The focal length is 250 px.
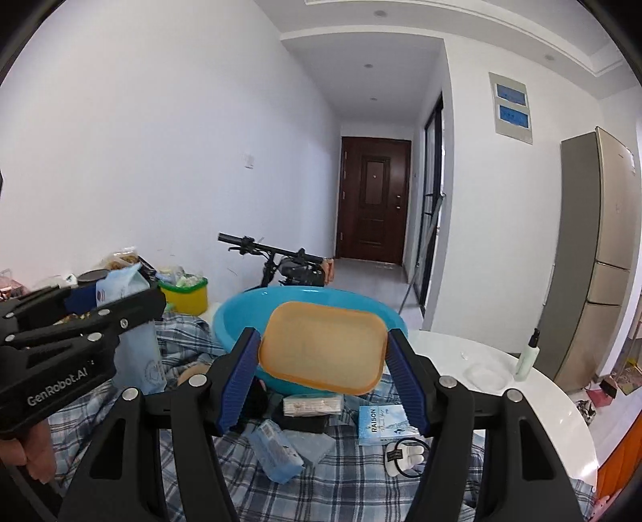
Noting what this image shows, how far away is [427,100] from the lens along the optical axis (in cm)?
216.7

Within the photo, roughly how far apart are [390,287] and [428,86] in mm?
2555

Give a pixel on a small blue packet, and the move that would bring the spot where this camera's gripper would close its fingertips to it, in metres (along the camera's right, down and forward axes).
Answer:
(277, 446), offset (-0.051, 0.170, 0.101)

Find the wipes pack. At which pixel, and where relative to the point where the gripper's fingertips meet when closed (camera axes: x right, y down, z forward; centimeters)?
(136, 353), offset (-11.1, 1.5, -1.8)

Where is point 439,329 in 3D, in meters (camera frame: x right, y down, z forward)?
(0.866, 0.442, 1.600)

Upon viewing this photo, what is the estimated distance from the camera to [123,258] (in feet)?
1.972

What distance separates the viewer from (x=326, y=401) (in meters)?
0.278

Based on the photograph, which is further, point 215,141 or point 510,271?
point 510,271

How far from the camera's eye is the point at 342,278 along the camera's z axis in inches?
135.83

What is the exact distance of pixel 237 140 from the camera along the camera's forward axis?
4.015 feet

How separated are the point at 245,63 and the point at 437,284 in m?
1.943

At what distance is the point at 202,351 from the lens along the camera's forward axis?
0.429m

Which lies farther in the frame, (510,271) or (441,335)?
(510,271)

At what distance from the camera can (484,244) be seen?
1365 mm

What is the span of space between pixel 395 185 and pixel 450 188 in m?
2.690

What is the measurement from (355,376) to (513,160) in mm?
1822

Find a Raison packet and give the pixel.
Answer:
(379, 420)

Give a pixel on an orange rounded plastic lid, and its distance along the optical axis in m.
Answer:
[321,347], 0.111 m

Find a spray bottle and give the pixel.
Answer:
(528,357)

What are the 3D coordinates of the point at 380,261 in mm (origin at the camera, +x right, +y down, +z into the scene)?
(1077, -134, 4324)

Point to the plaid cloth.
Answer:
(341, 482)

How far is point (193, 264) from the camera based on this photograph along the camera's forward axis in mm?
1066

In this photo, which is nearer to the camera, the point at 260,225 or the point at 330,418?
the point at 330,418
